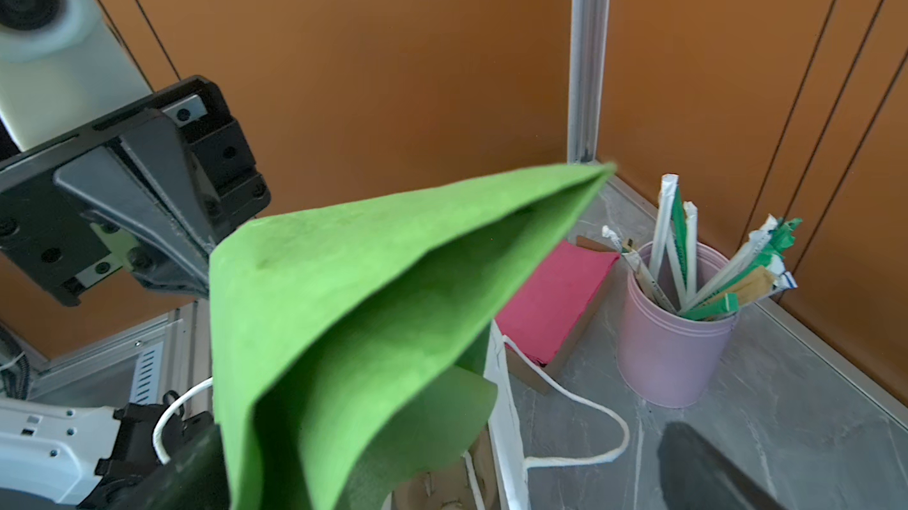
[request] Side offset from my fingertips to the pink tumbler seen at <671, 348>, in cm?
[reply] 23.5cm to the right.
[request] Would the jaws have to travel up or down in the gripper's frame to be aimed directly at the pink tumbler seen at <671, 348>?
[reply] Down.
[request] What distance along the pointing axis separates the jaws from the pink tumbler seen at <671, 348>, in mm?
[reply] ~264mm.
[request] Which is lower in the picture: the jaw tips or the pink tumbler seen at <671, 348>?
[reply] The jaw tips.
